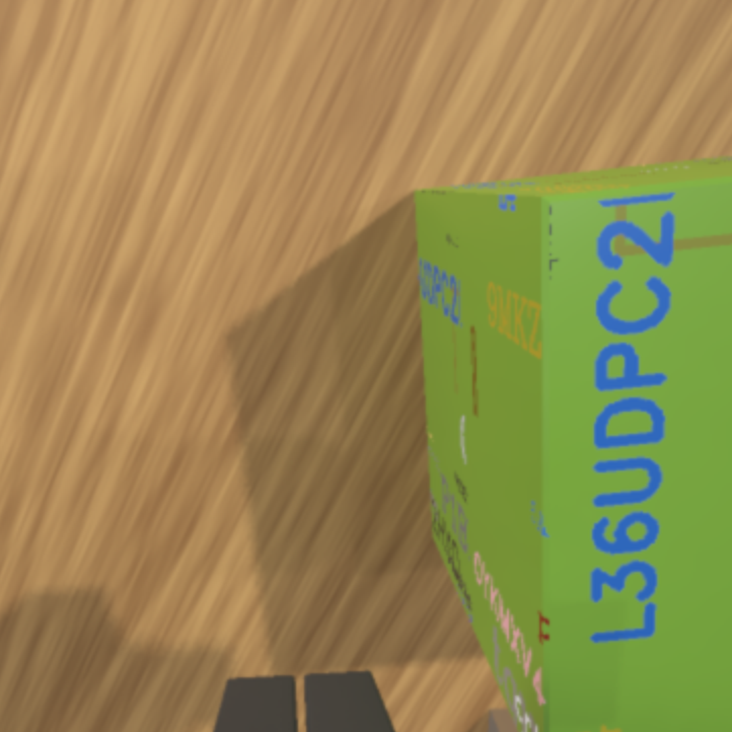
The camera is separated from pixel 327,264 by twenty centimetres.
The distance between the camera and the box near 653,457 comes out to eleven centimetres.
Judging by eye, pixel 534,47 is nineteen centimetres from the camera.
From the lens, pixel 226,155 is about nineteen centimetres away.
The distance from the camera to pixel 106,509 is twenty-one centimetres.
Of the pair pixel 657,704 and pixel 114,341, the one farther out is pixel 114,341.
